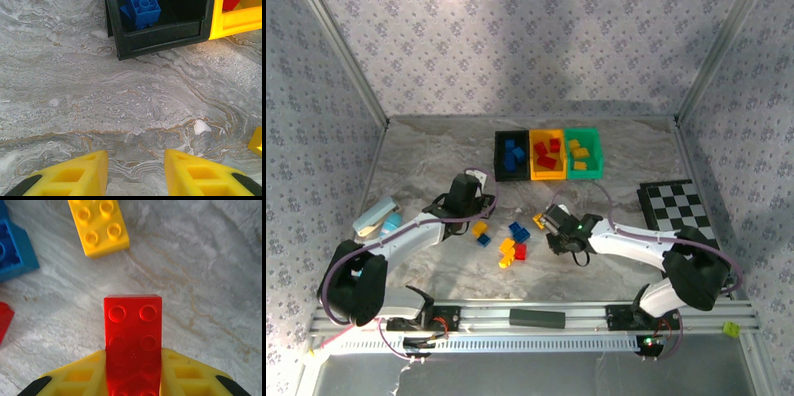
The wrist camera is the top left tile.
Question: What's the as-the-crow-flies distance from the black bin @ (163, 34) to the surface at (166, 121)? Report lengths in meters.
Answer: 0.104 m

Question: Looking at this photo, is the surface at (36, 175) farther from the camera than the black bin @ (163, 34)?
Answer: no

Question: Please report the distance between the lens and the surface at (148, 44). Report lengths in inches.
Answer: 7.4 in

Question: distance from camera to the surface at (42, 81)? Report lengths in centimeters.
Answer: 19.7 cm

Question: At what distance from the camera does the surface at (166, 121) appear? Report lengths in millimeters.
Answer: 195 mm

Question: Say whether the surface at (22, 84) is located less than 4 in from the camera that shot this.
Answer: no

